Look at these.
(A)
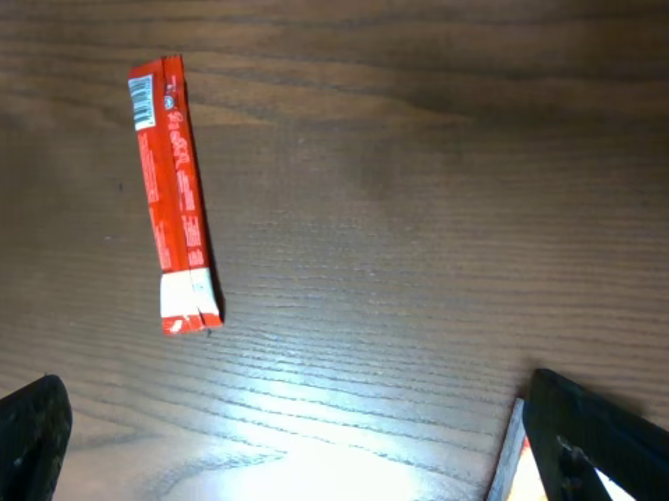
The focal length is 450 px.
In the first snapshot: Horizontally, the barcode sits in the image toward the left.
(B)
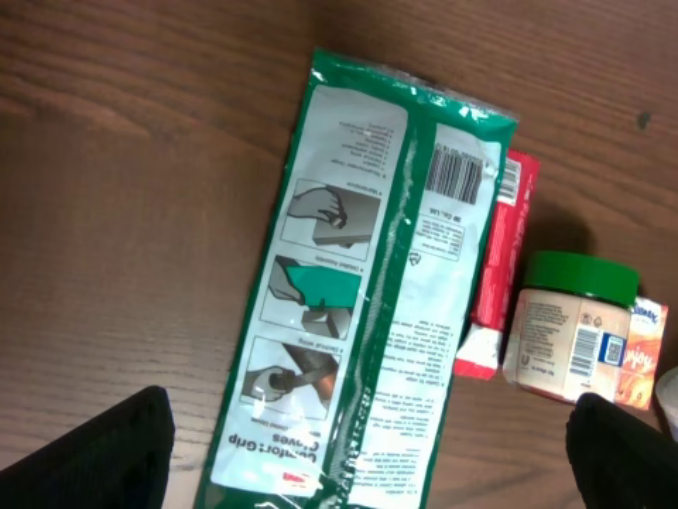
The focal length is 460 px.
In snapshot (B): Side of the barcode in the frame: right.
